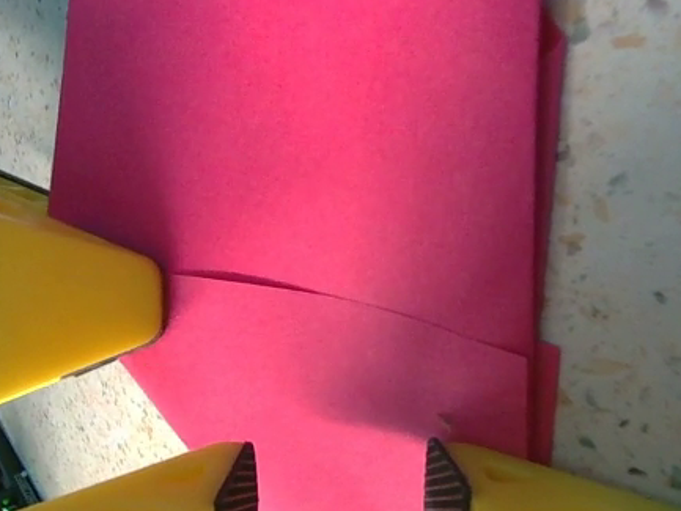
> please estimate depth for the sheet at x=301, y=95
9.8 cm.
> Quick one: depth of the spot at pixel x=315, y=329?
That's 10.7 cm.
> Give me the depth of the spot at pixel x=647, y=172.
Approximately 6.5 cm.
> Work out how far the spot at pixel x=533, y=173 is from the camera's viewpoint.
I'd estimate 7.3 cm.
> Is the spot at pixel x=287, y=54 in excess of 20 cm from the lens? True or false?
False.
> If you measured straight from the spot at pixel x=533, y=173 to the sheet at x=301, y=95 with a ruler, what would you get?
About 4.1 cm, straight-line.
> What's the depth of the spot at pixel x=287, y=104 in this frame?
I'd say 10.0 cm.
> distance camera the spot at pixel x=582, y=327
I'd say 7.5 cm.
